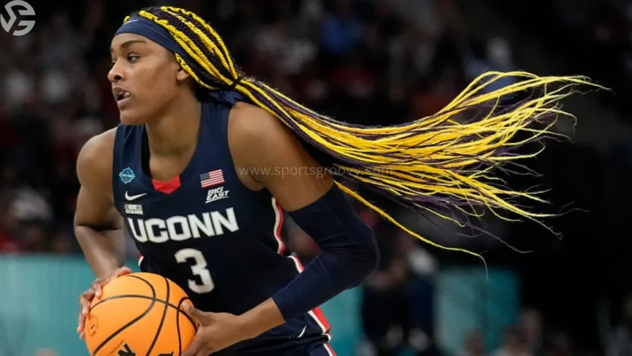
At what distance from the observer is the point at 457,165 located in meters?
7.45

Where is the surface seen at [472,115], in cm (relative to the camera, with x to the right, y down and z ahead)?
(129, -52, 1560)

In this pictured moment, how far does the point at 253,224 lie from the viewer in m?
6.82

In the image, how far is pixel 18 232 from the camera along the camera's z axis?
1537cm

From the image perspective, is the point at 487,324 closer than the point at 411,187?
No

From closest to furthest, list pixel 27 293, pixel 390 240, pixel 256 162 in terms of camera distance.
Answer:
pixel 256 162 < pixel 27 293 < pixel 390 240

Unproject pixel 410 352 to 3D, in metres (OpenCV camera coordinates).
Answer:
(0.77, 1.42, 15.44)

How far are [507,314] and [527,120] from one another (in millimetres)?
8594

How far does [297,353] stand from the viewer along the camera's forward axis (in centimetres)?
721

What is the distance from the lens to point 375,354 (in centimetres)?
1517

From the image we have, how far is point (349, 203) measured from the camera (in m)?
6.82

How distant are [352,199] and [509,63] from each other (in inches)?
299

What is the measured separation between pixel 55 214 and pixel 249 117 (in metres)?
9.86

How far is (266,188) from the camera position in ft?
22.4

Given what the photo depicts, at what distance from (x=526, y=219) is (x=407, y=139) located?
1018cm

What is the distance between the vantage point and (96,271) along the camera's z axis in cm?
754

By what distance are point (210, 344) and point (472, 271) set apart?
1039 cm

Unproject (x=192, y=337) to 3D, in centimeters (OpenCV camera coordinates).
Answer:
(-42, 54, 645)

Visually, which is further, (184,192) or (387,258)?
(387,258)

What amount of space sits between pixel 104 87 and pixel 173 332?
12241 millimetres

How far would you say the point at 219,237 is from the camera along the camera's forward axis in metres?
6.80

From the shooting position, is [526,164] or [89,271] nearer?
[89,271]

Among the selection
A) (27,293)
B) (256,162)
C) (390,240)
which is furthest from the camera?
(390,240)
